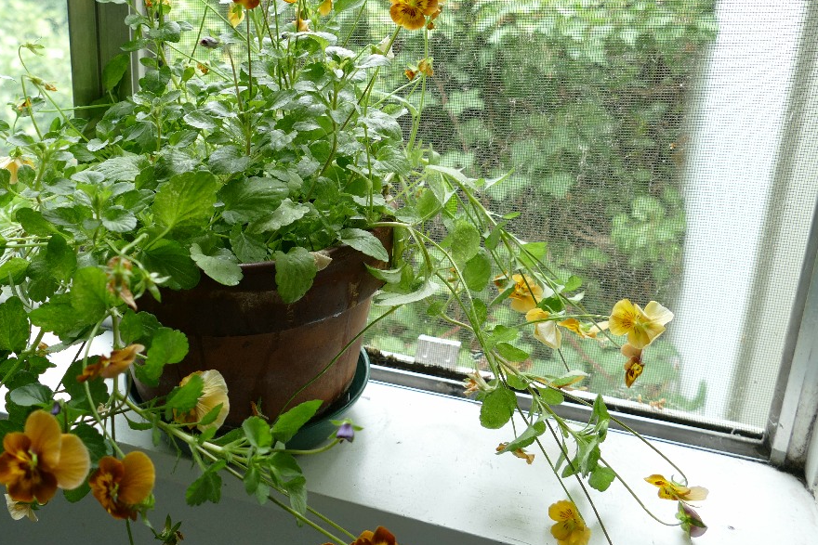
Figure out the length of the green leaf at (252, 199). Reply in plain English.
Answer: It's 4.3 cm long.
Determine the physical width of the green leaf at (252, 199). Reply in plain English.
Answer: I'd estimate 2.8 cm.
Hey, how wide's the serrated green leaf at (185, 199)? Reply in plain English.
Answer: 3.2 cm
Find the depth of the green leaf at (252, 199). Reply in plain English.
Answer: Looks like 66.4 cm.
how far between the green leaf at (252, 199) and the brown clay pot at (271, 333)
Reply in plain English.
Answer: It comes to 11.3 cm.
